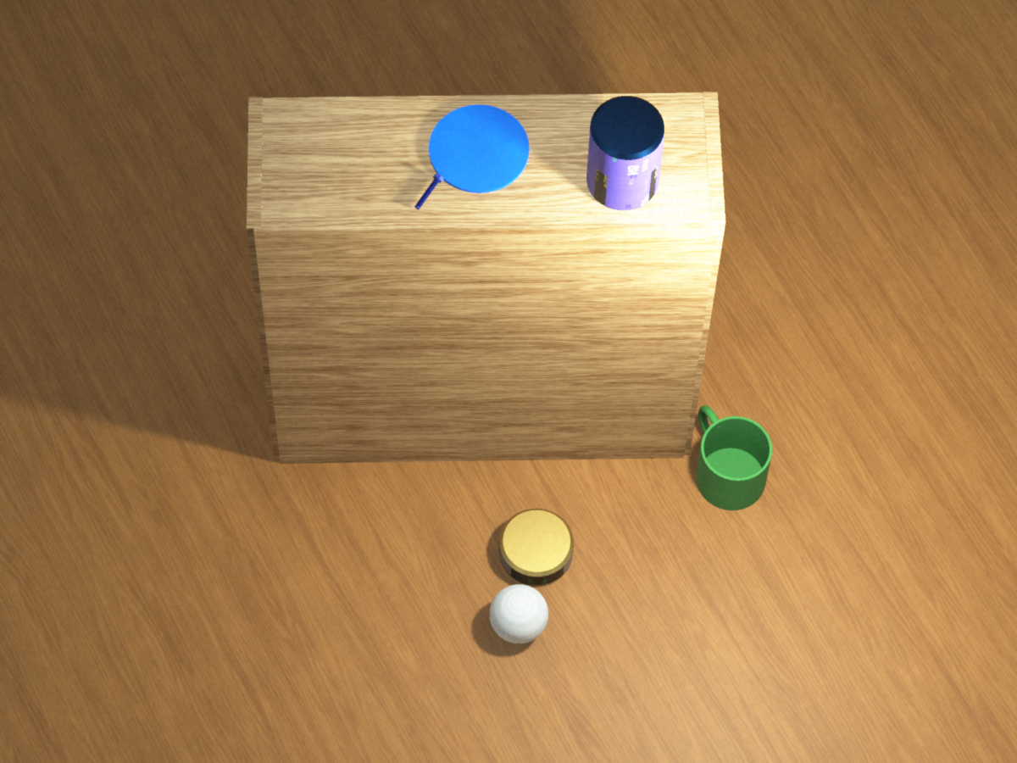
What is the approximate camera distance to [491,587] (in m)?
3.691

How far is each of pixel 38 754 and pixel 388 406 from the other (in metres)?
0.550

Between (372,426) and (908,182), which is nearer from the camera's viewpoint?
(372,426)

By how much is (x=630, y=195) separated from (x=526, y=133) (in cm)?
14.3

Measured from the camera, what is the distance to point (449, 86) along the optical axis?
399.0 cm

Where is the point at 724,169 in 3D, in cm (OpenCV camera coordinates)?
(26.4, -25.9, 394.2)

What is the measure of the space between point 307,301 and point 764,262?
0.715m

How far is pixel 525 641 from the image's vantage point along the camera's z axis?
3628 mm

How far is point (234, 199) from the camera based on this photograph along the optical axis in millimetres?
3914

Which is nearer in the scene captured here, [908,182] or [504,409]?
[504,409]

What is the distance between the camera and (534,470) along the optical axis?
3758 mm

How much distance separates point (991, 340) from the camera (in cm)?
384.3

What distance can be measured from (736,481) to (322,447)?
47.9cm

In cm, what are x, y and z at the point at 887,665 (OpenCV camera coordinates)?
(43.0, 32.1, 365.6)

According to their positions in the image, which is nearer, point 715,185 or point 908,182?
point 715,185

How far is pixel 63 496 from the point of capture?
147.02 inches

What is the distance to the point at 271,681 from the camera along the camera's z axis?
3636 millimetres
